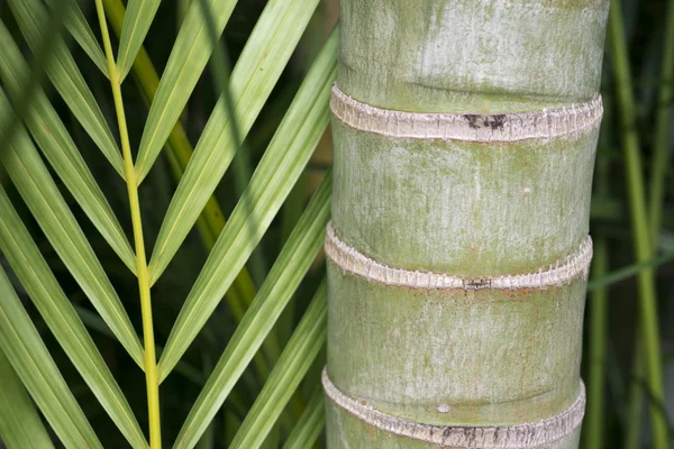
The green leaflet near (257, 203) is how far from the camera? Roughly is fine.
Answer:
59 centimeters
